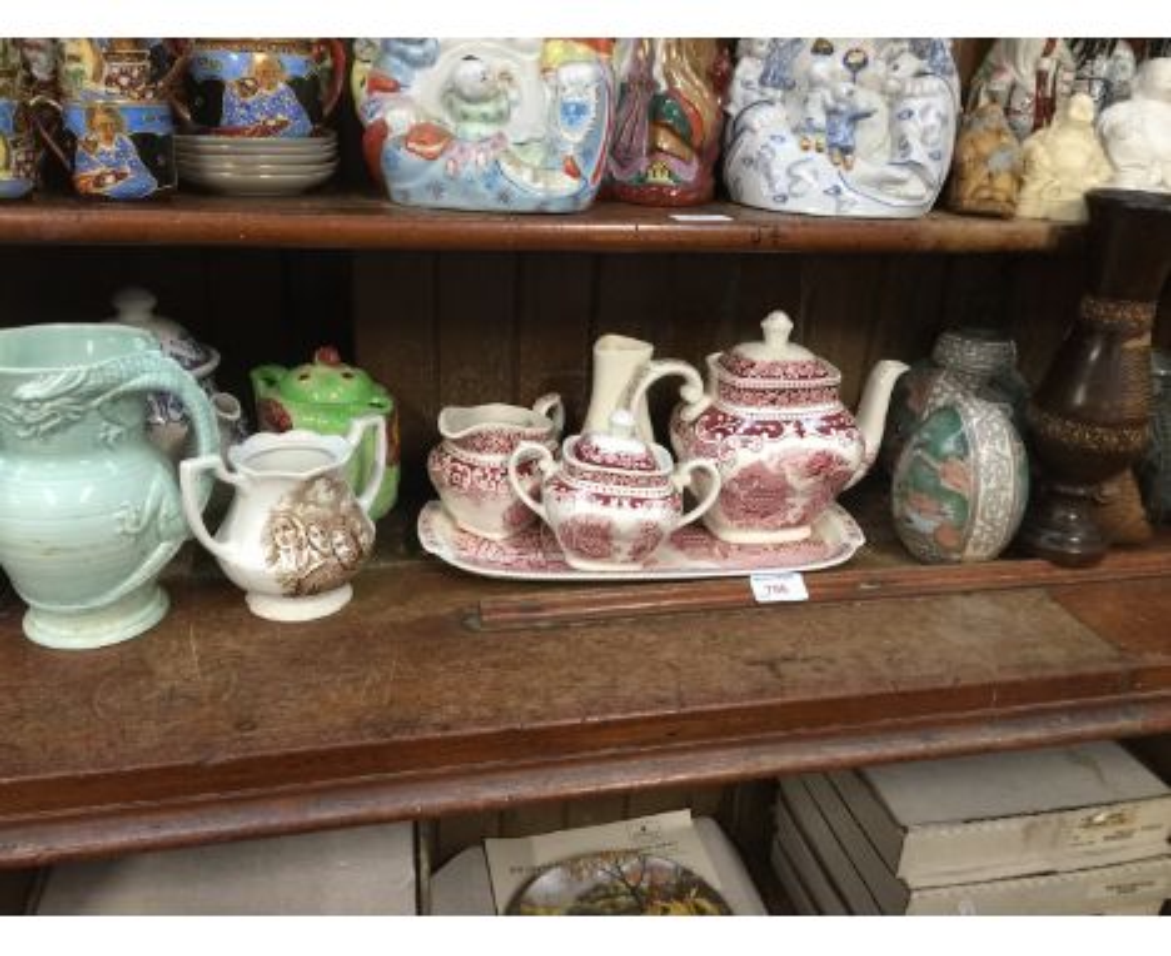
Guess the length of the ceramic figurine located at (491, 121). Give it in m. -> 0.19
Give the true size of the cardboard box on lower shelf located at (246, 879) along its longest axis. Give it in m. -> 0.30
Determine the physical width of the pink transferware teapot located at (776, 434). Give it in m. -> 0.19
Before I do anything, I need to know how wide the pink transferware sugar bowl located at (611, 494) is. Give it in m. -> 0.16
I'd like the real length of the green ceramic jug located at (331, 411), please. Give it in m. -> 0.14
What's the overall length of the ceramic dish on lower shelf located at (664, 561), in m? -> 0.35
